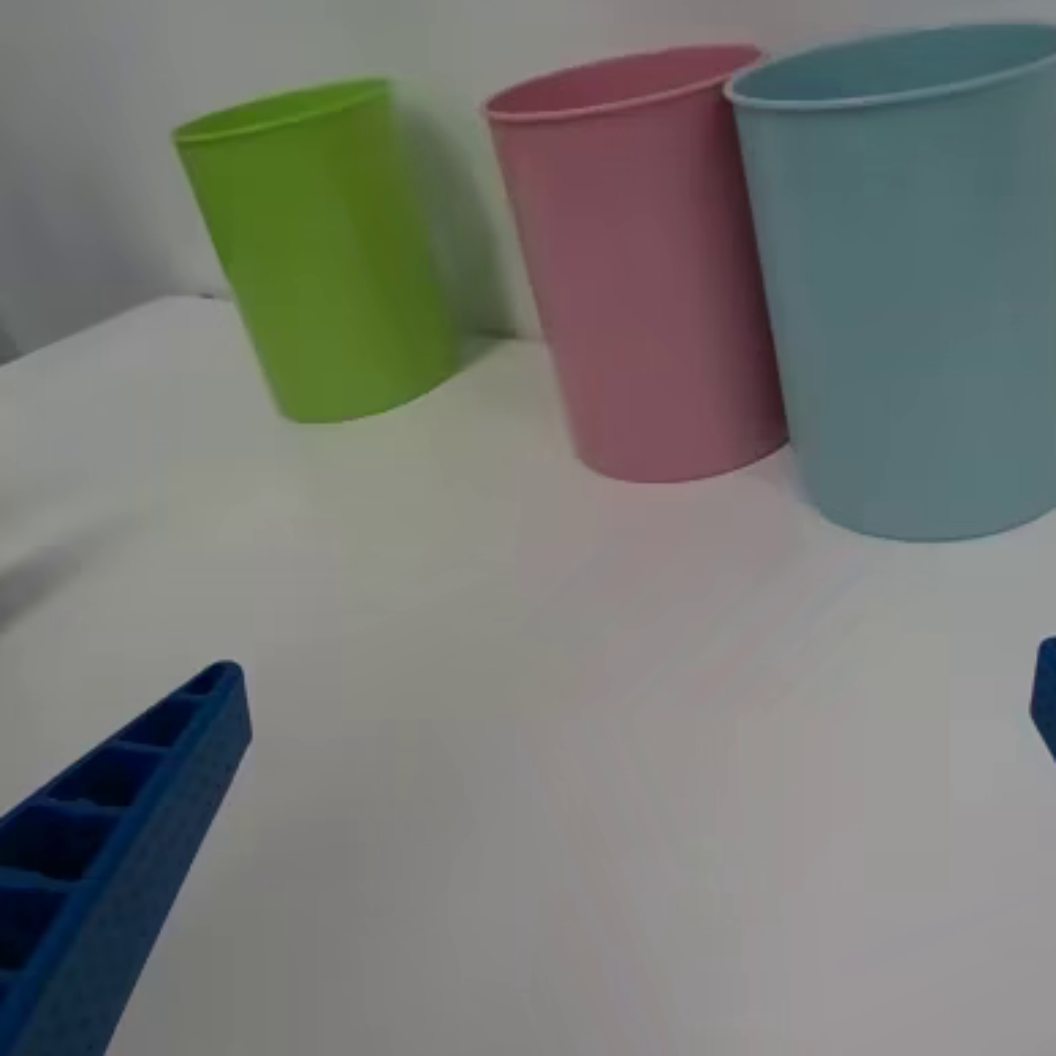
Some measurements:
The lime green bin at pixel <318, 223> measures 13.6 cm across.
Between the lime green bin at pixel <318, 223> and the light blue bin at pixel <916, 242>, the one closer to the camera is the light blue bin.
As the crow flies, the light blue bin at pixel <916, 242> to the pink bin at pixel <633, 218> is 14.8 cm.
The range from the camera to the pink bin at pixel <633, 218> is 52.6 cm.
